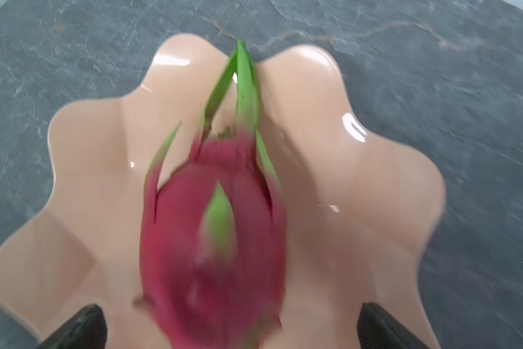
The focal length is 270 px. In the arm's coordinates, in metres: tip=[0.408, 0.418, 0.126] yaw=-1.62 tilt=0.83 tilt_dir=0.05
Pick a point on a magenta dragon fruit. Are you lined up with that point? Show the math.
Magenta dragon fruit: pixel (211, 266)
Going straight down, the gripper lands at: (235, 314)
Offset right in the picture ≈ -0.011 m
Offset up in the picture ≈ 0.019 m
Picture right, in the arm's axes = (cos(yaw), sin(yaw)) = (cos(-1.62), sin(-1.62)) = (-0.049, -0.999)
Picture up, in the arm's axes = (-sin(yaw), cos(yaw)) = (0.999, -0.049)
Move = offset right × picture right + offset up × picture up = -0.011 × (-0.049, -0.999) + 0.019 × (0.999, -0.049) = (0.020, 0.010) m
Target = tip + move = (0.408, 0.418) + (0.020, 0.010) = (0.428, 0.428) m
Distance to move = √(0.020² + 0.010²) = 0.022 m
Lined up (within 0.02 m)? 0.022 ≥ 0.02, so no
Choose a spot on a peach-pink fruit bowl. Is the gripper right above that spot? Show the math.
Peach-pink fruit bowl: pixel (352, 174)
Going straight down, the gripper lands at: (235, 314)
Offset right in the picture ≈ 0.075 m
Offset up in the picture ≈ 0.075 m
Picture right, in the arm's axes = (cos(yaw), sin(yaw)) = (cos(-1.62), sin(-1.62)) = (-0.049, -0.999)
Picture up, in the arm's axes = (-sin(yaw), cos(yaw)) = (0.999, -0.049)
Move = offset right × picture right + offset up × picture up = 0.075 × (-0.049, -0.999) + 0.075 × (0.999, -0.049) = (0.071, -0.079) m
Target = tip + move = (0.408, 0.418) + (0.071, -0.079) = (0.479, 0.339) m
Distance to move = √(0.071² + (-0.079)²) = 0.106 m
Lined up (within 0.02 m)? 0.106 ≥ 0.02, so no
